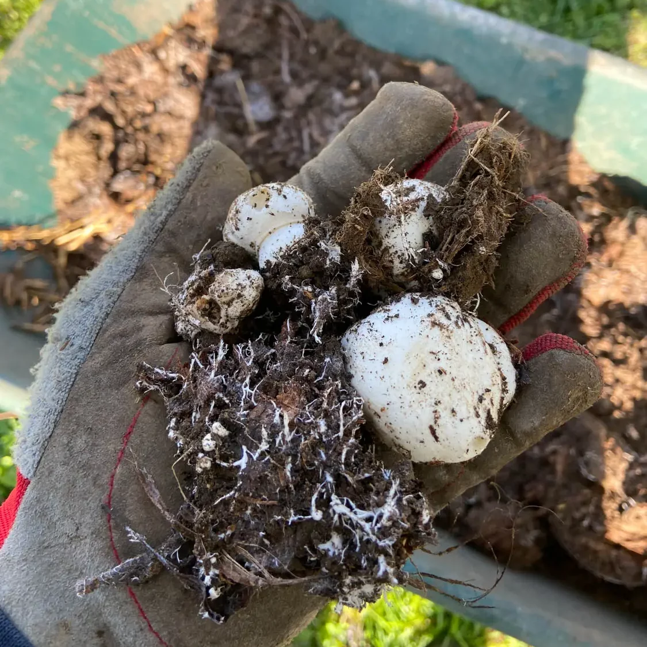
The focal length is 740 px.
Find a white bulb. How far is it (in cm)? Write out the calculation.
Pixel: (431, 376)
Edges: (368, 316), (490, 437)
Apparent size = √((490 - 368)² + (437 - 316)²) = 172 px
Physical size ≈ 4.7 cm
Distance = focal length × physical size / apparent size = 740 × 4.7 / 172 = 20.2 cm
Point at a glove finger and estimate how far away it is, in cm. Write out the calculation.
Pixel: (179, 232)
Edges: (127, 329), (222, 145)
Apparent size = √((222 - 127)² + (329 - 145)²) = 207 px
Physical size ≈ 6.7 cm
Distance = focal length × physical size / apparent size = 740 × 6.7 / 207 = 24.0 cm
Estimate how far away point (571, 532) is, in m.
0.264
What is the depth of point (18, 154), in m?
0.291
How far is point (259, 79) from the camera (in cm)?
31.7
